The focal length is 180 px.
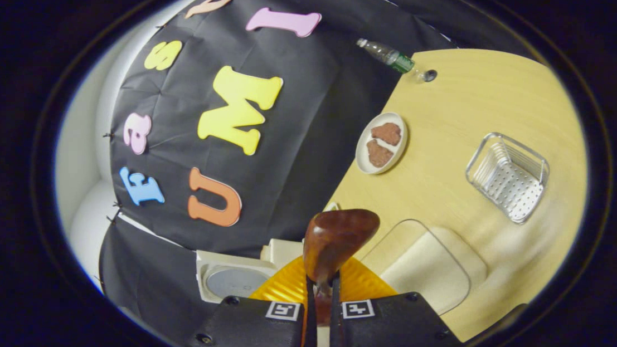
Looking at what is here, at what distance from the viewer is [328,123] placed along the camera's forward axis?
2.190 ft

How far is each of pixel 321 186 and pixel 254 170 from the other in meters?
0.30

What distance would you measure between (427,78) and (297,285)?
56.2cm

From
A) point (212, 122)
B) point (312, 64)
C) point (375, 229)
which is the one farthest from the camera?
point (212, 122)

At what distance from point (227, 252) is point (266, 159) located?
0.69 meters

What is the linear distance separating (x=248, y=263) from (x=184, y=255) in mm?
678

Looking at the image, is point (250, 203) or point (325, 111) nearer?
point (325, 111)

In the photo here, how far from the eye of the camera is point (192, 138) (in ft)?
2.28

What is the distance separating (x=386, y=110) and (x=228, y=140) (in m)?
0.63

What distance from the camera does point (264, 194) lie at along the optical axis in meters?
0.80

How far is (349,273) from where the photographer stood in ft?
0.32

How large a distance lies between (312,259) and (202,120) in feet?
2.68

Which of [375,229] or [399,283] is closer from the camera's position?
[375,229]

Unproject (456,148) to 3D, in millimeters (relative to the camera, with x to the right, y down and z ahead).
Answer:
(276, -57, 251)

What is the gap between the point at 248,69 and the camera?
57.8 cm

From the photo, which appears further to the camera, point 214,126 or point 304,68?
point 214,126

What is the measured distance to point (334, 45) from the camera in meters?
0.52

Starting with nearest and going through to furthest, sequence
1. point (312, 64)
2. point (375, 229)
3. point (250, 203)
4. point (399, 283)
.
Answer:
point (375, 229) < point (399, 283) < point (312, 64) < point (250, 203)

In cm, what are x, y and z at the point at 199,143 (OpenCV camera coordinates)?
(-50.4, -15.9, 70.8)

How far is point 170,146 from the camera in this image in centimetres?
69.7

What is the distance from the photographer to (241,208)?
2.708 feet

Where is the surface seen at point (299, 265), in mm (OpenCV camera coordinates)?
(-7, 73, 110)

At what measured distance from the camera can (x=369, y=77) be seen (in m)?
0.58
